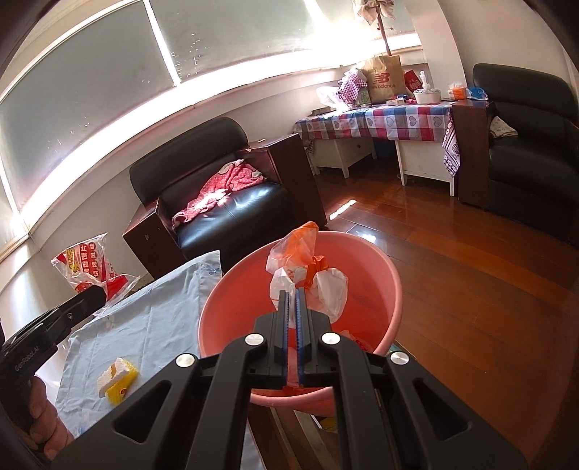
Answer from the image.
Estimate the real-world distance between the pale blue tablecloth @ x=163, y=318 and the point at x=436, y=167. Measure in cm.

139.8 centimeters

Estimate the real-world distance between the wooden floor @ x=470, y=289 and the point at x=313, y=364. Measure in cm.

83.4 centimeters

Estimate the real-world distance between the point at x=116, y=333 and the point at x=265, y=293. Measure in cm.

34.9 centimeters

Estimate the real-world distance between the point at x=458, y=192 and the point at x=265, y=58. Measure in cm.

170.3 centimeters

